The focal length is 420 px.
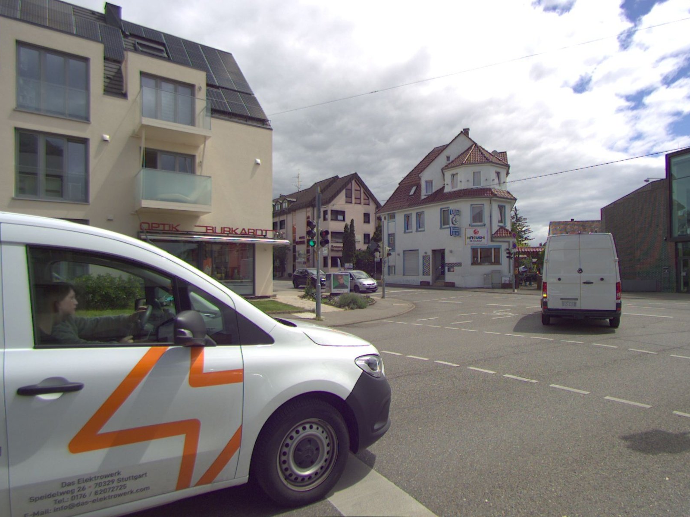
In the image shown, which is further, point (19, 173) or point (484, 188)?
point (484, 188)

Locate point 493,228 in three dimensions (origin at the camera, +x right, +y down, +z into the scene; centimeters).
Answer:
(1247, -241, 3508)

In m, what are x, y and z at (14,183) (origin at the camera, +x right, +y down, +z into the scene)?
(-10.71, -2.33, 14.29)

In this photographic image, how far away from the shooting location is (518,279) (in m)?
39.4

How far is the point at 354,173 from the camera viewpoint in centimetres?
5910

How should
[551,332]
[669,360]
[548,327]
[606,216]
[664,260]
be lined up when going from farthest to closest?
[606,216], [664,260], [548,327], [551,332], [669,360]

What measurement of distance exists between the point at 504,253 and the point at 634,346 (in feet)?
90.9

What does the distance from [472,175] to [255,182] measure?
75.9ft

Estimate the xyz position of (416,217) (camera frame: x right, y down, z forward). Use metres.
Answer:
(6.94, -3.76, 40.45)

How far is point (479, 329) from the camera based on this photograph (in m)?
10.9

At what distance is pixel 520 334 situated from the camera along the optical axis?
995 cm

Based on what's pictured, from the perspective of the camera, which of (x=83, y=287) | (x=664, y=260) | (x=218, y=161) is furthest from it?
(x=664, y=260)

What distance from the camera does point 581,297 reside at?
35.2 feet

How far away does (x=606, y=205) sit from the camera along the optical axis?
4061cm

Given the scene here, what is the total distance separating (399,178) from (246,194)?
27.8m

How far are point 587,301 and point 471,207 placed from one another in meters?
26.1

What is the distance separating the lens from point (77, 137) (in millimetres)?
15446

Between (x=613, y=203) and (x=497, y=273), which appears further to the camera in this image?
(x=613, y=203)

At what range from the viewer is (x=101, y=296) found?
7.66ft

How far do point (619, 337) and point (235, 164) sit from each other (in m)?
15.2

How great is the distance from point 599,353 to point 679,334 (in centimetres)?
386

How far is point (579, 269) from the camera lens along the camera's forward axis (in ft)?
35.3

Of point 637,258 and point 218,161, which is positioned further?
point 637,258
